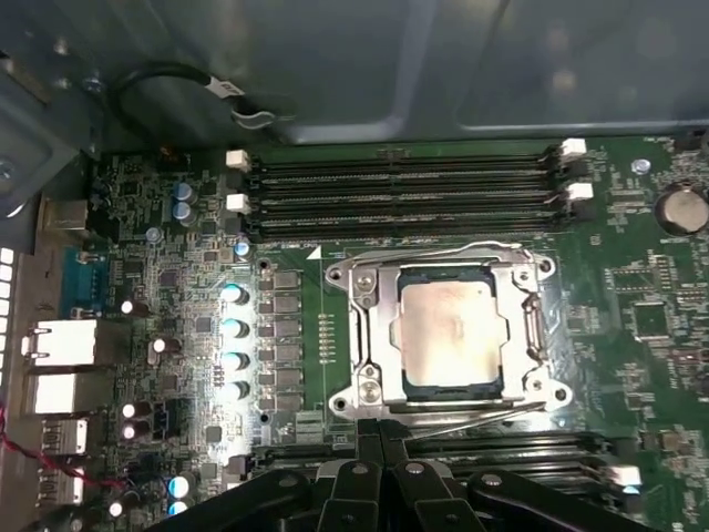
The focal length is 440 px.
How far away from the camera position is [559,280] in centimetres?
19.6

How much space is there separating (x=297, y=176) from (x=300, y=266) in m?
0.042

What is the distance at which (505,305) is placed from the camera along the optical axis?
0.187m

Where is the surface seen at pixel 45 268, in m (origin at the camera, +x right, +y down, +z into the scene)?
(-0.122, -0.001, 0.173)

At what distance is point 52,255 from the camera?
17.7 cm

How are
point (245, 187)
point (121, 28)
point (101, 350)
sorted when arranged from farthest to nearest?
point (245, 187)
point (101, 350)
point (121, 28)

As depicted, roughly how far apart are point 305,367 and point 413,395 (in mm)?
47

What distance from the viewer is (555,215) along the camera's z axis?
0.641 ft

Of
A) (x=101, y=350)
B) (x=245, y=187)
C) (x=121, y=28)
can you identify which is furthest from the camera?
(x=245, y=187)

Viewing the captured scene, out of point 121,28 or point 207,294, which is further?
point 207,294

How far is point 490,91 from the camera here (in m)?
0.175

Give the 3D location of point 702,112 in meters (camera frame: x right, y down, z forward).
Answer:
(0.158, -0.071, 0.196)

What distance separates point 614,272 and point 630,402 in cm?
5.7

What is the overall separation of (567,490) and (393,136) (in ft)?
0.555

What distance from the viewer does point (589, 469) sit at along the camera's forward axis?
6.94 inches

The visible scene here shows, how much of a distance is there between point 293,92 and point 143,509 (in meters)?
0.180

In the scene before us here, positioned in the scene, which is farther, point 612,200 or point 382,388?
point 612,200

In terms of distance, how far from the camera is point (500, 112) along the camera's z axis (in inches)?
7.52

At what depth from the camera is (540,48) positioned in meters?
0.151

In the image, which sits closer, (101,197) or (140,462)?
(140,462)

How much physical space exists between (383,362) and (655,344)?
0.121m

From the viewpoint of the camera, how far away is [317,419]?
18.5cm

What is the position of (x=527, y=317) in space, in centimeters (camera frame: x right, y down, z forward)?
(7.5, 2.0, 18.7)
